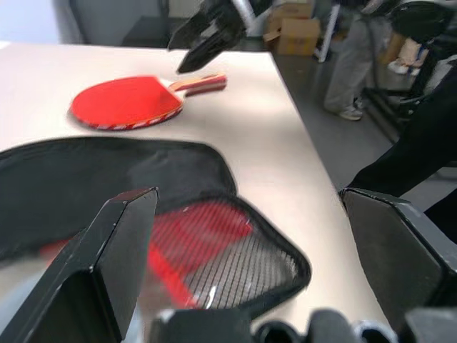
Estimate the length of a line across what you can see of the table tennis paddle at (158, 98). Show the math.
Physical size ≈ 24.5 cm
Edge pixels: (71, 113), (225, 87)
Size in pixels = sqrt((225 - 71)^2 + (113 - 87)^2) = 156 px
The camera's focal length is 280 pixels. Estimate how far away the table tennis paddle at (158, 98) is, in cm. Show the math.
Depth = focal length * physical size / size in pixels = 280 * 24.5 / 156 = 44.0 cm
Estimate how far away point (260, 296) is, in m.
0.192
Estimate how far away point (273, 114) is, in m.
0.436
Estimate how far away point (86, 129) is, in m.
0.382
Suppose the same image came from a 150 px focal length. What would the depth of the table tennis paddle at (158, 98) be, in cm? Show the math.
Depth = focal length * physical size / size in pixels = 150 * 24.5 / 156 = 23.6 cm
